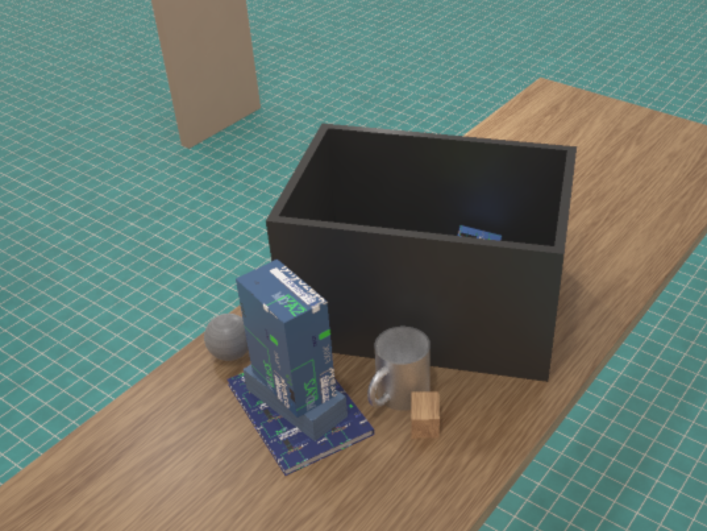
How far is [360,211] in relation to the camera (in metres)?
1.39

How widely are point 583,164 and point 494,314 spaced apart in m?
0.60

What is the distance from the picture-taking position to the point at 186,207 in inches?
111.19

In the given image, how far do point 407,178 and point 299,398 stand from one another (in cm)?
42.2

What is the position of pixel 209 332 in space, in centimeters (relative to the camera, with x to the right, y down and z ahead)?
(-19.6, 9.3, 121.1)

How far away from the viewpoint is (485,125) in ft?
5.72

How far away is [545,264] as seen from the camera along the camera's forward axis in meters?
1.05

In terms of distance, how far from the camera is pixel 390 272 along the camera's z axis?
1126 mm

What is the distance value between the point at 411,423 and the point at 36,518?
46.2 cm

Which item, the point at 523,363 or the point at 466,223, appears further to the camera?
the point at 466,223

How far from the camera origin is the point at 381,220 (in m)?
1.39

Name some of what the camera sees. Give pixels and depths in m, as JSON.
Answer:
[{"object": "mug", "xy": [400, 374], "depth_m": 1.108}, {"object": "box", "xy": [287, 336], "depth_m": 1.000}, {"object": "ball", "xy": [225, 337], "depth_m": 1.202}, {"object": "block", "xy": [424, 415], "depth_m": 1.091}]

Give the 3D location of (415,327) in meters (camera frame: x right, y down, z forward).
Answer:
(0.084, 0.084, 1.174)

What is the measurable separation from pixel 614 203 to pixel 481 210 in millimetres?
316

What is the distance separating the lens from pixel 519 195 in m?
1.29

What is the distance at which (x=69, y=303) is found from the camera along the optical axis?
8.109ft

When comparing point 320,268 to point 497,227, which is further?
point 497,227
